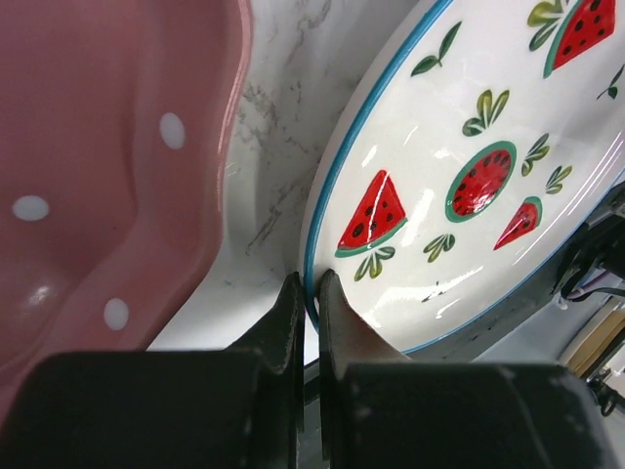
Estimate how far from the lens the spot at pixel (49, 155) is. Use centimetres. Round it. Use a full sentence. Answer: The depth of the spot at pixel (49, 155) is 7 cm.
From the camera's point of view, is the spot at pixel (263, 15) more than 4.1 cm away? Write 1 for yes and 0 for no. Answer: 1
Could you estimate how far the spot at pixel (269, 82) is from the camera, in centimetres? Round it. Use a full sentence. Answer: Measured from the camera, the spot at pixel (269, 82) is 10 cm away.
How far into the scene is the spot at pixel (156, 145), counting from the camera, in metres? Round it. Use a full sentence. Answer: From where the picture was taken, the spot at pixel (156, 145) is about 0.08 m away.
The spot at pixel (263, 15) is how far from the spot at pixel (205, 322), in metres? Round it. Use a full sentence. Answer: The distance from the spot at pixel (205, 322) to the spot at pixel (263, 15) is 0.10 m.
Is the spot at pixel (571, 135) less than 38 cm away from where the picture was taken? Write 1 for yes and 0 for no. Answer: 1
